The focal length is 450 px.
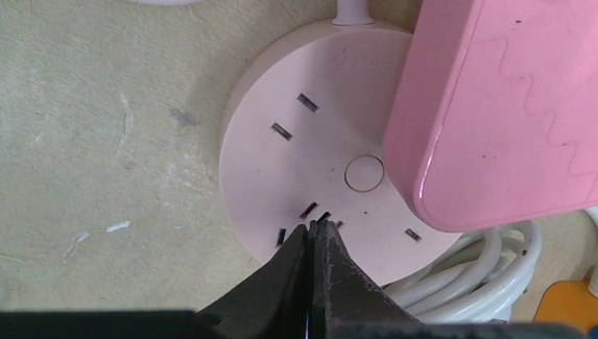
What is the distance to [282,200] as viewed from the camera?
0.509 feet

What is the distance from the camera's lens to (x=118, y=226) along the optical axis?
0.608ft

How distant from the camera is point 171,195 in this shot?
0.599ft

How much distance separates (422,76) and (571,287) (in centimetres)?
18.6

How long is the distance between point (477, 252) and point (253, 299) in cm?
14.3

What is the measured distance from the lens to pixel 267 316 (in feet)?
0.253

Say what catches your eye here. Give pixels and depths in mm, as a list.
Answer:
- round pale-pink socket (309, 150): 149 mm

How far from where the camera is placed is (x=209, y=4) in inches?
6.10

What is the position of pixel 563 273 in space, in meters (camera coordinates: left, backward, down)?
(-0.141, -0.228, 0.056)

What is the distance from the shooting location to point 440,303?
0.180 metres

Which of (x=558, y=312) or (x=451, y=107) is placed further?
(x=558, y=312)

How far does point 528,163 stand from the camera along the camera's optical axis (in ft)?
0.353

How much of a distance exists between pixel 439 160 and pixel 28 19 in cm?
13.8

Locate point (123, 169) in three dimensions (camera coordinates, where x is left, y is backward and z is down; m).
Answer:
(0.066, -0.176, 0.000)

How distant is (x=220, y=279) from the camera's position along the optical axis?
0.201 metres

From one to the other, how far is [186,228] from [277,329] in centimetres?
12.6

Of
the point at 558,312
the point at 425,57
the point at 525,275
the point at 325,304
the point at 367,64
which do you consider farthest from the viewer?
the point at 558,312

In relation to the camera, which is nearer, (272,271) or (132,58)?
(272,271)
